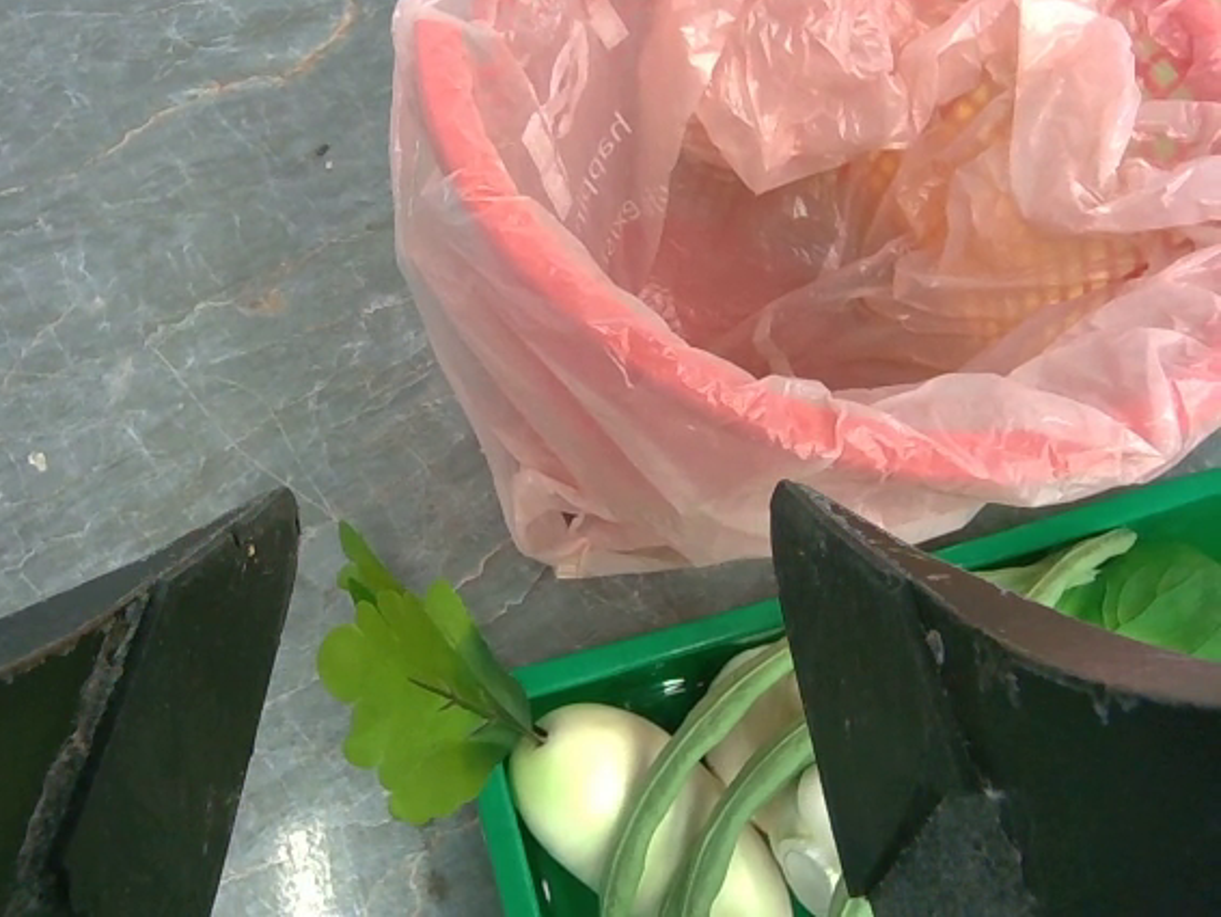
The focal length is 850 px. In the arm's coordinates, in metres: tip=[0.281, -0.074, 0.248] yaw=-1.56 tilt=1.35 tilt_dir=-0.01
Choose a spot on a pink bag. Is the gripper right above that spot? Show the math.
Pink bag: pixel (812, 182)
Going straight down, the gripper lands at: (494, 670)
Gap right in the picture ≈ 0.124 m
Gap up in the picture ≈ 0.187 m
Picture right, in the arm's axes = (cos(yaw), sin(yaw)) = (cos(-1.56), sin(-1.56)) = (0.011, -1.000)
Picture up, in the arm's axes = (-sin(yaw), cos(yaw)) = (1.000, 0.011)
Move = gap right * picture right + gap up * picture up = 0.124 * (0.011, -1.000) + 0.187 * (1.000, 0.011) = (0.188, -0.122) m
Goal = tip + move = (0.281, -0.074) + (0.188, -0.122) = (0.469, -0.196) m
Length of the move = sqrt(0.188^2 + (-0.122)^2) = 0.224 m
Lined up (within 0.02 m)? 0.224 >= 0.02, so no
